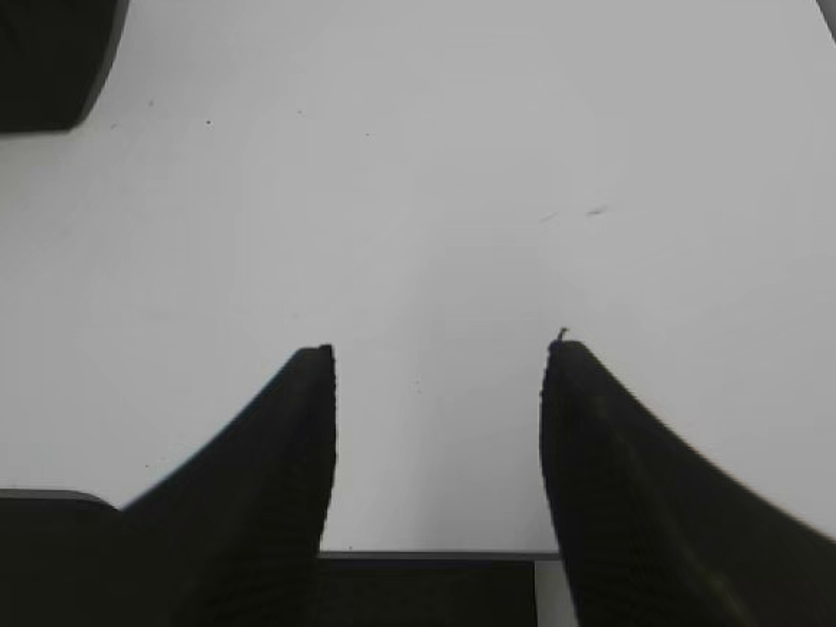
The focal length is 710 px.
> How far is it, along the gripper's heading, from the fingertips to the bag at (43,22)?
About 12.4 inches.
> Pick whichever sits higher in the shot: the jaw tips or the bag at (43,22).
The bag at (43,22).
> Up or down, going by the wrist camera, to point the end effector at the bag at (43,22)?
Up.
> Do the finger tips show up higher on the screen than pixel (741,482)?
Yes.
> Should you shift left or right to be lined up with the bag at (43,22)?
Left.
